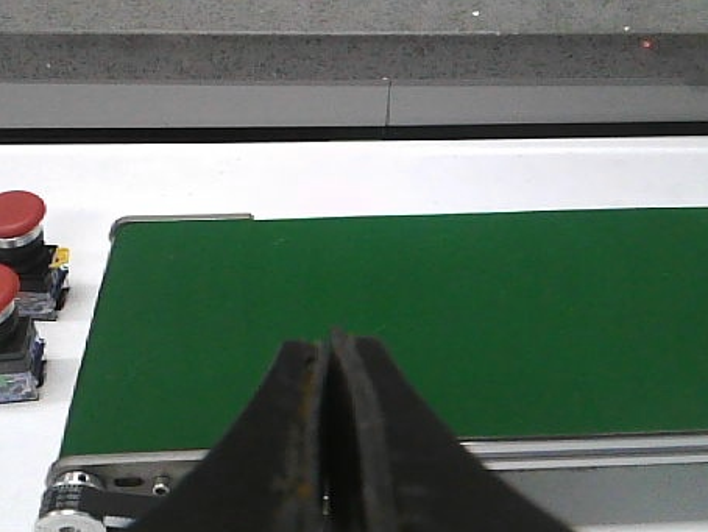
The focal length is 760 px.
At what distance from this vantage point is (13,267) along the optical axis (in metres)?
0.434

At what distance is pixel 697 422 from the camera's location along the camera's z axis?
34.6 cm

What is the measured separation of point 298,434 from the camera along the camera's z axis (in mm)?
87

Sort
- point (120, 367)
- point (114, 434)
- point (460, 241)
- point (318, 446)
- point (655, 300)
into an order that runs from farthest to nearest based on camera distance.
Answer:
1. point (460, 241)
2. point (655, 300)
3. point (120, 367)
4. point (114, 434)
5. point (318, 446)

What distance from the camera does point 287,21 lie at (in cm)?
56.0

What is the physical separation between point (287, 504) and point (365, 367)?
0.034 metres

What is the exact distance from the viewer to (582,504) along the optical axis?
1.217ft

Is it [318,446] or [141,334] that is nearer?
[318,446]

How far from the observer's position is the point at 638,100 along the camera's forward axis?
612 mm

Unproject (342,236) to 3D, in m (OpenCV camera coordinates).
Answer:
(-0.007, -0.017, 0.428)

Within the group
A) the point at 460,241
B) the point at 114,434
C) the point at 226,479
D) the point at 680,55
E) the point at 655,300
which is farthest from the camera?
the point at 680,55

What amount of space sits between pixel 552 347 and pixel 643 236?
10.6 centimetres

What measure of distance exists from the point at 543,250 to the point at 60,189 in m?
0.352

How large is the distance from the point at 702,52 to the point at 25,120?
52.2cm

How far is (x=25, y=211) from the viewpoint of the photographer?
42.3cm

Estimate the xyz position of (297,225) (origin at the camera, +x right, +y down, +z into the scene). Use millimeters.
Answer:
(-32, -23, 434)

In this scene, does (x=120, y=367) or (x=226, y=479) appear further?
(x=120, y=367)

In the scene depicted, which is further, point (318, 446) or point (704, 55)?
point (704, 55)

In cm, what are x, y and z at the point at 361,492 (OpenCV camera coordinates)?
(0.1, 2.5, 8.6)

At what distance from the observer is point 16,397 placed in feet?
1.367

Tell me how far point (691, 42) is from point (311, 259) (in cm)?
35.0

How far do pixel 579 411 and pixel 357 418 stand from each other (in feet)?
0.907

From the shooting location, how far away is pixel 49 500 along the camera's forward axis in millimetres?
306
